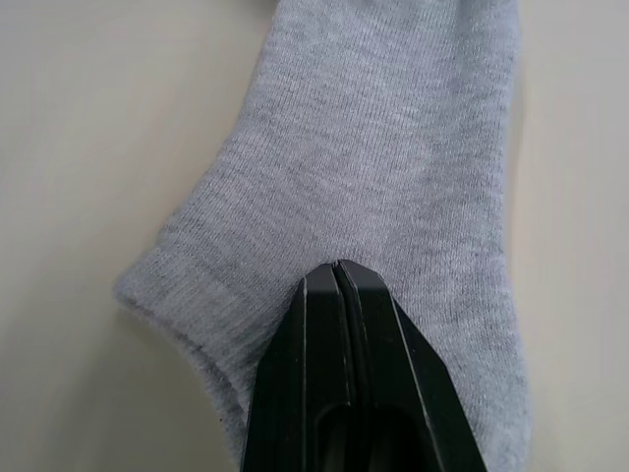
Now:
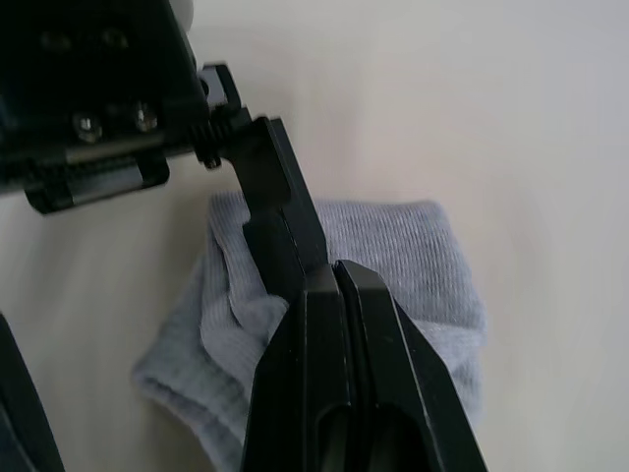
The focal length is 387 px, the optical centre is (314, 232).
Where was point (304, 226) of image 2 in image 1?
moved
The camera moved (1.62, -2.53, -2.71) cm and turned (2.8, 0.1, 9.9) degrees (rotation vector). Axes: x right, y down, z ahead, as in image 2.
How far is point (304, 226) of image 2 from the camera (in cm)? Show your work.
Same point in image 1: it moved, so can't triangulate
Depth by eye: about 10.6 cm
